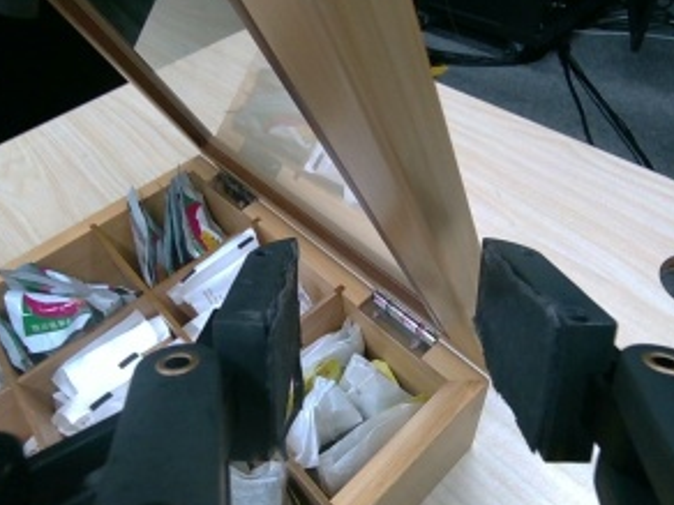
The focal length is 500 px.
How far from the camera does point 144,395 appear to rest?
0.206 ft

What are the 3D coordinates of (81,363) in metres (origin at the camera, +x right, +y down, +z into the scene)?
(-0.121, 0.053, 0.241)

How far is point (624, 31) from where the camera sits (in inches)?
68.44

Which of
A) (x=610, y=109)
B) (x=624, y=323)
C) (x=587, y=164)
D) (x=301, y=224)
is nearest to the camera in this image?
(x=301, y=224)

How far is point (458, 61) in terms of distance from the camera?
170.2 cm

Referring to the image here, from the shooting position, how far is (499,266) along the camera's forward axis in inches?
3.42

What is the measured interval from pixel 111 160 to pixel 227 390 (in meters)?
0.449

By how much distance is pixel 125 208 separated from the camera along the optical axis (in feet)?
0.980

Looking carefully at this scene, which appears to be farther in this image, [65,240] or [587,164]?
[587,164]

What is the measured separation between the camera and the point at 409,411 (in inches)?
8.61

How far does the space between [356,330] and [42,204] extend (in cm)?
32.6

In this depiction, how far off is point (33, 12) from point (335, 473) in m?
0.221

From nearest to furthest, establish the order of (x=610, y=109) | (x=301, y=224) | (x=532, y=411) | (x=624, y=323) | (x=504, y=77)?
1. (x=532, y=411)
2. (x=301, y=224)
3. (x=624, y=323)
4. (x=610, y=109)
5. (x=504, y=77)

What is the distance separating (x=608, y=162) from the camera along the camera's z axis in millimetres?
395

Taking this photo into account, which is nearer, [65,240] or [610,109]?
[65,240]

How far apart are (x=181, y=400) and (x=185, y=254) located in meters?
0.217

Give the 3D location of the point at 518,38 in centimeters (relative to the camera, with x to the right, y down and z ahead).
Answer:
(59.8, -70.8, 162.5)

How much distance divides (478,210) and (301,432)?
0.769 feet

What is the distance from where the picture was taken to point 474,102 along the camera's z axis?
465 mm

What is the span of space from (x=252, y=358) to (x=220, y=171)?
259mm

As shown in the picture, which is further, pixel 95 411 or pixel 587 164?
pixel 587 164

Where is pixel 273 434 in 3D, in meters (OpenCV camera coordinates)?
(-0.009, 0.027, 0.075)

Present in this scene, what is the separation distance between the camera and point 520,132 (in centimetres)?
43.0
